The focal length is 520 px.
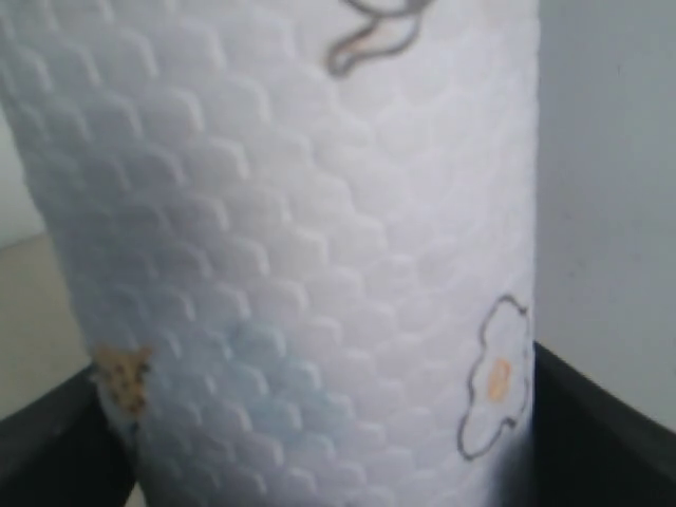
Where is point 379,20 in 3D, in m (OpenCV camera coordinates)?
(0.004, -0.021, 0.052)

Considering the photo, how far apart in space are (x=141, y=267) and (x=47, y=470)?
0.03 meters

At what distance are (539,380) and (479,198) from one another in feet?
0.13

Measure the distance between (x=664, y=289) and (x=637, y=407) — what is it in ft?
0.28

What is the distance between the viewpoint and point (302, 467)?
0.215 ft

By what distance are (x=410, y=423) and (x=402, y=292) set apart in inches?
0.68

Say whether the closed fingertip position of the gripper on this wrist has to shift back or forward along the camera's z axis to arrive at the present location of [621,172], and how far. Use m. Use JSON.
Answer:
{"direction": "forward", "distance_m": 0.159}

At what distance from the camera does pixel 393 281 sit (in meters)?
0.06

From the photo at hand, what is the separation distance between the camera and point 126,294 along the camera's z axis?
6.2 centimetres

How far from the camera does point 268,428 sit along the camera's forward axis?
0.206 feet

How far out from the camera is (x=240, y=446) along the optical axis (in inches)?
2.52

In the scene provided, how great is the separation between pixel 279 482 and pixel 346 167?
3.8 centimetres

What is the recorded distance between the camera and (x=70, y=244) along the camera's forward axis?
0.06 metres

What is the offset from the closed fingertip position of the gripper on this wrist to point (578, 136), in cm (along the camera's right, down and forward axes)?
(13.3, -8.4, 16.8)

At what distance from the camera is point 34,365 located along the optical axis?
493mm

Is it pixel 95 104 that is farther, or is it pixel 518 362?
pixel 518 362

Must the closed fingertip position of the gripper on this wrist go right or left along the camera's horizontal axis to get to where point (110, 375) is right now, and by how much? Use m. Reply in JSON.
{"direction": "left", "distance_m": 0.029}

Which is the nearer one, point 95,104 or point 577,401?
point 95,104

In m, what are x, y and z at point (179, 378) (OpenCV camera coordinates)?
(-0.019, 0.018, 0.064)

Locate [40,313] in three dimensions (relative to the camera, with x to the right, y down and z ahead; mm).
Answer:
(-330, 91, 587)

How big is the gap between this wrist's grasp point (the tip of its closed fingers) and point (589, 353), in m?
0.27

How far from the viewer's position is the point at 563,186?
30.5cm

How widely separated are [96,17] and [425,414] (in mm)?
58

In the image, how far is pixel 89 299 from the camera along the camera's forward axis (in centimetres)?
6.6
